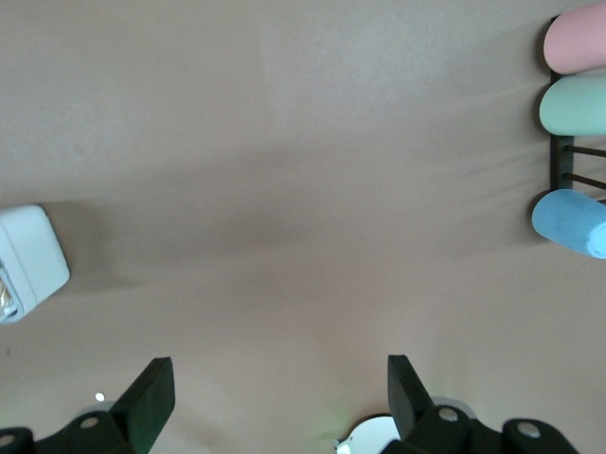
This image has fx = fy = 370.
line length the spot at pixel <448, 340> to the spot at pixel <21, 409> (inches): 33.5
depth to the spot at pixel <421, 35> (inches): 19.1
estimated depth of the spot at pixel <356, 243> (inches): 23.3
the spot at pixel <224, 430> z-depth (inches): 29.3
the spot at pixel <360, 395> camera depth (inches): 27.7
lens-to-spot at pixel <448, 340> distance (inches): 25.7
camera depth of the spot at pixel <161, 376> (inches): 5.4
